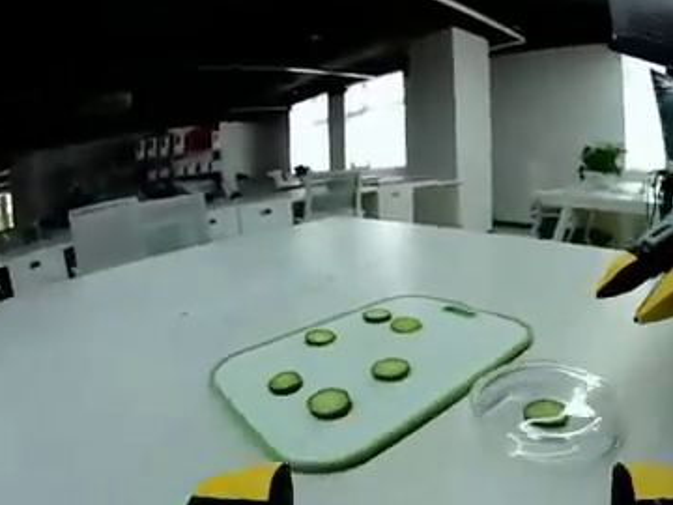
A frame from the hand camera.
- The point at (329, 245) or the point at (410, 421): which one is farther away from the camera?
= point at (329, 245)
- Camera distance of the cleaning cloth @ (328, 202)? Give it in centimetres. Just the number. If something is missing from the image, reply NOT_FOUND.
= NOT_FOUND
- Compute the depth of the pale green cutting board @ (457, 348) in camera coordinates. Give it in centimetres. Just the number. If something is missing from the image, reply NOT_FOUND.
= 34.8
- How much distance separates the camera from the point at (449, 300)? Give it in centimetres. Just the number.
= 48.2
